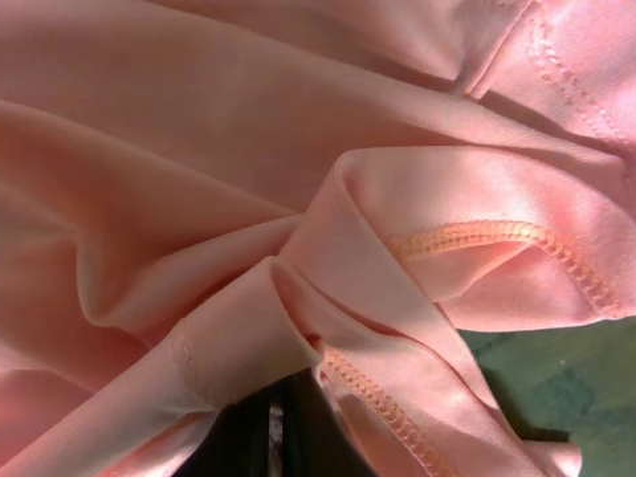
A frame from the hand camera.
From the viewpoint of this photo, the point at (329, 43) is 8.4 cm away.
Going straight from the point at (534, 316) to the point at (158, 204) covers 8.6 cm.
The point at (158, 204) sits 8.6 cm from the camera.
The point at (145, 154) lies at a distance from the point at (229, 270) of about 3.0 cm.
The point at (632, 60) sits 8.7 cm from the camera.
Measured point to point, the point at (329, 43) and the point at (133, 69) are 3.9 cm apart.
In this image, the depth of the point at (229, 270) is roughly 9.1 cm.
